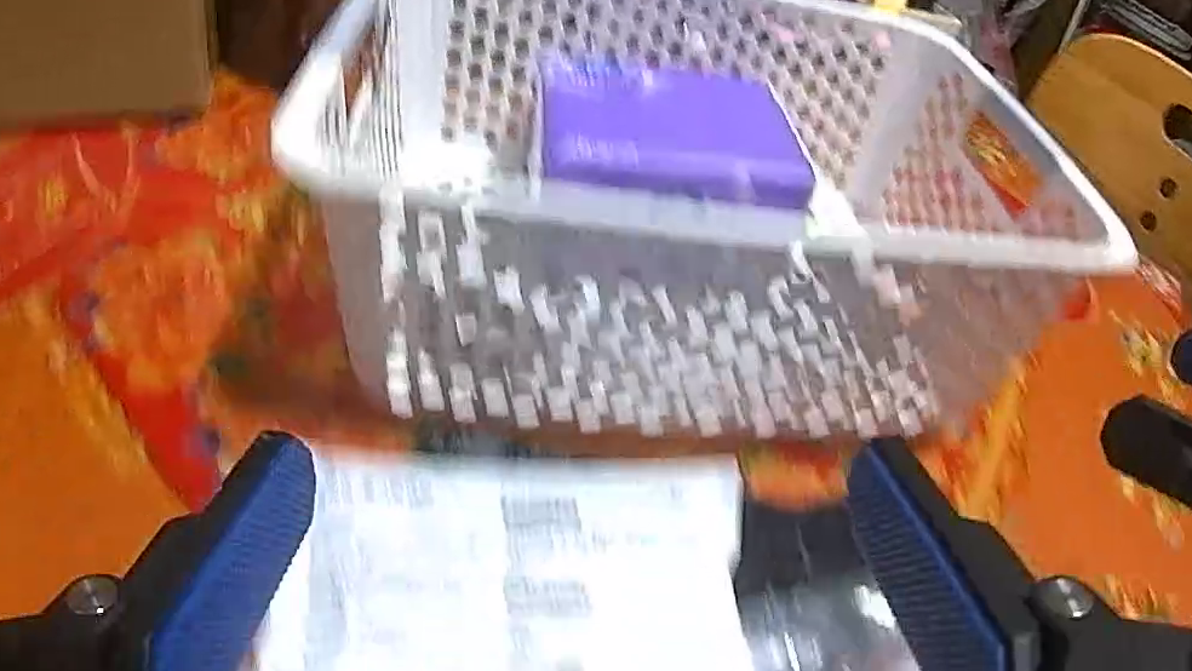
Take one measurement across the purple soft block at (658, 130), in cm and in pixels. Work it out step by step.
True span ≈ 11.7 cm
Opposite edges: (541, 117), (802, 147)
Span in the image = sqrt((802 - 541)^2 + (147 - 117)^2) = 263 px
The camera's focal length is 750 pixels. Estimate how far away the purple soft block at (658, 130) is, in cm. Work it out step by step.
Distance = focal length * true span / span in the image = 750 * 11.7 / 263 = 33.4 cm
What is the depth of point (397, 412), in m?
0.27
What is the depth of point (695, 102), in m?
0.34
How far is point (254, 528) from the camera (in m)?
0.09
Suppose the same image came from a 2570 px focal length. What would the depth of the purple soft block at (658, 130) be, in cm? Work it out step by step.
Distance = focal length * true span / span in the image = 2570 * 11.7 / 263 = 114.3 cm
